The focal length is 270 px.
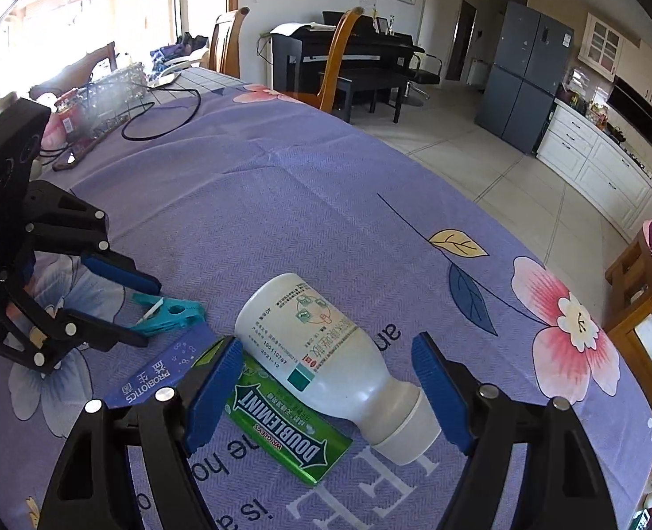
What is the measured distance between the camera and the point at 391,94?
2.468m

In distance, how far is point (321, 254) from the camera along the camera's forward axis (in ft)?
0.599

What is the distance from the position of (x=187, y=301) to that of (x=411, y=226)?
6.64 inches

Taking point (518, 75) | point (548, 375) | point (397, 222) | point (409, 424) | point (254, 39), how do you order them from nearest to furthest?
point (409, 424) < point (548, 375) < point (397, 222) < point (254, 39) < point (518, 75)

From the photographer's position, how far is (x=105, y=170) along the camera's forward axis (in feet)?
0.799

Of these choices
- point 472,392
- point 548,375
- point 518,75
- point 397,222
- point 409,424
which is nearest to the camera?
point 472,392

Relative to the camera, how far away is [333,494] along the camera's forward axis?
9.5cm

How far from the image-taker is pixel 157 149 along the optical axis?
0.270 metres

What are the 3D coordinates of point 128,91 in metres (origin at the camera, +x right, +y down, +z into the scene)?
(-0.456, -0.404, 0.406)

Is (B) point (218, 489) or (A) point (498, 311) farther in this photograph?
(A) point (498, 311)

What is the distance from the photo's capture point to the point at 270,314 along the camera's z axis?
0.353 feet

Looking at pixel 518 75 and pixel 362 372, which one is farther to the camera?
pixel 518 75

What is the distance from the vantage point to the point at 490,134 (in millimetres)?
2444

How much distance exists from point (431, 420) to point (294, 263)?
12.4 cm

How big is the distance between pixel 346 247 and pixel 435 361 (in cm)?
11.3

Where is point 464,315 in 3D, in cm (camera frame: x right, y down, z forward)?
(9.0, 3.3, 16.0)

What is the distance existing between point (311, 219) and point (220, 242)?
7.0 cm

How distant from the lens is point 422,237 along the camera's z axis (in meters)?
0.199

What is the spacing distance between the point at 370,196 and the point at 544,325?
17.9 centimetres

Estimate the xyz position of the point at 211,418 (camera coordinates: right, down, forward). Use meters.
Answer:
(-0.039, 0.051, 0.076)

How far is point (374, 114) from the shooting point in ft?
7.496

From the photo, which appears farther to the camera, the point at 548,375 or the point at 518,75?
the point at 518,75

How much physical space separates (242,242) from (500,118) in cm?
334.3
